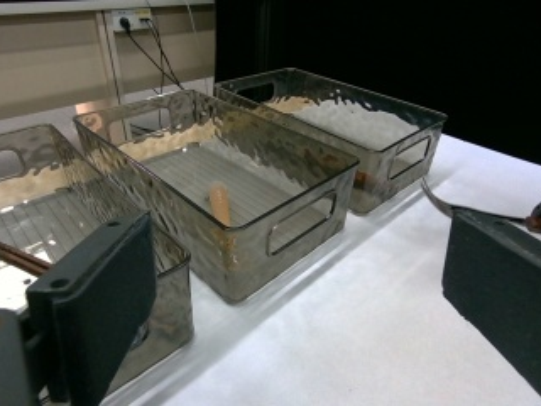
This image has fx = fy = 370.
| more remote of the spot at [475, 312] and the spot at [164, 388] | The spot at [164, 388]. |
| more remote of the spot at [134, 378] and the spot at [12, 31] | The spot at [12, 31]. |
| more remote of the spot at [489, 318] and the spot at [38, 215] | The spot at [38, 215]. |
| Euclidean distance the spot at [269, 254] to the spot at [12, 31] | 53 inches. |
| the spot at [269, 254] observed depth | 11 inches. |
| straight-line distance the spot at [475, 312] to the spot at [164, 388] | 8 inches. |
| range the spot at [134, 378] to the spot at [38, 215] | 9 inches. |
